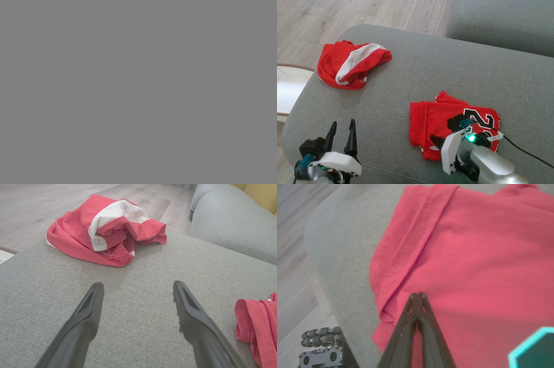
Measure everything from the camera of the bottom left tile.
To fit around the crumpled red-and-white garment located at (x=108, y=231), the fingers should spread 98 mm.
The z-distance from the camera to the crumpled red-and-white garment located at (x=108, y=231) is 237 mm.
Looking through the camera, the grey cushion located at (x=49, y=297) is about 221 mm away.
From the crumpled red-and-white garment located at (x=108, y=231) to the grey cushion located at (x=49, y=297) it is 112 mm.
